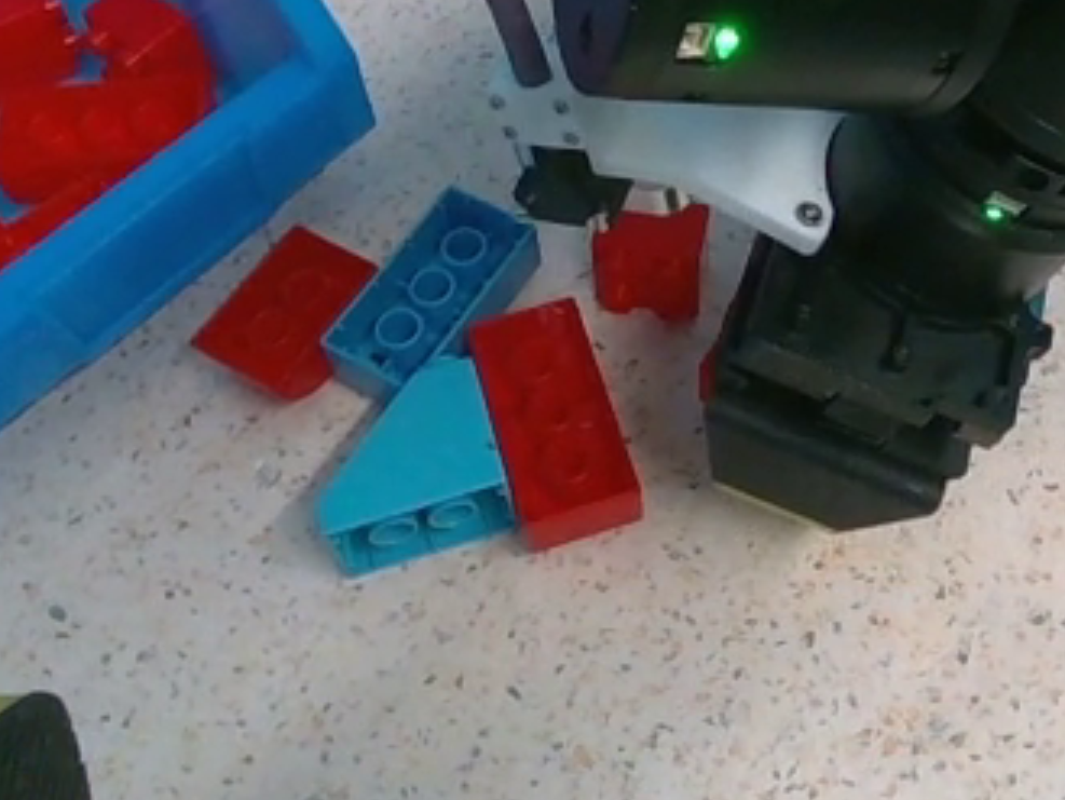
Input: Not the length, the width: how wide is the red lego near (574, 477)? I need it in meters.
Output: 0.031
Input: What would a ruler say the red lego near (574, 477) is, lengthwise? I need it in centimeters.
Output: 6.4
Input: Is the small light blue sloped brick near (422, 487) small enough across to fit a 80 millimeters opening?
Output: yes
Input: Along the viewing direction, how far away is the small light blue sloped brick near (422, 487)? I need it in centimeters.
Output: 32.1
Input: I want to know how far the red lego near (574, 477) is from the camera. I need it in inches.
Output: 13.0
